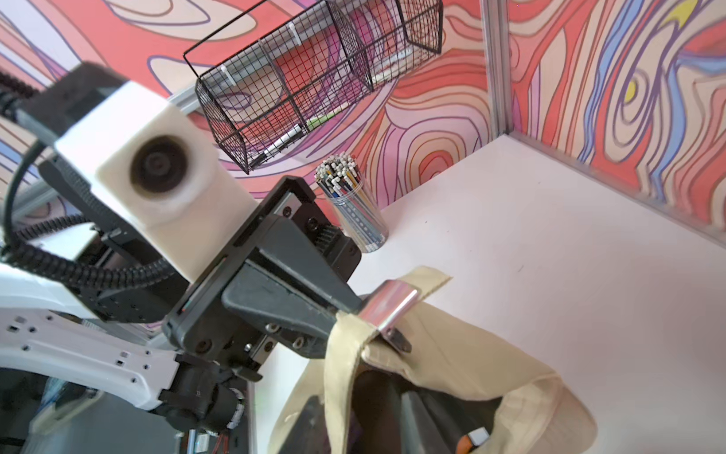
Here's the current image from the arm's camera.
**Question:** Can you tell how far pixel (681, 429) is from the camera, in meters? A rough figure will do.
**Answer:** 0.29 m

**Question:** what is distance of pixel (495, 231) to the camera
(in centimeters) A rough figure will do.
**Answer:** 54 cm

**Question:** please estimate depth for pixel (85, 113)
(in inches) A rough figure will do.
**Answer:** 4 in

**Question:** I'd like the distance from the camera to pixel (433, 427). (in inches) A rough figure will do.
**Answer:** 3 in

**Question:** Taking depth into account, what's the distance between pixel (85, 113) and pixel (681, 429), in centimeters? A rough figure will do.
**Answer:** 51 cm

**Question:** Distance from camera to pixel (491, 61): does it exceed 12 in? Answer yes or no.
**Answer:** Yes

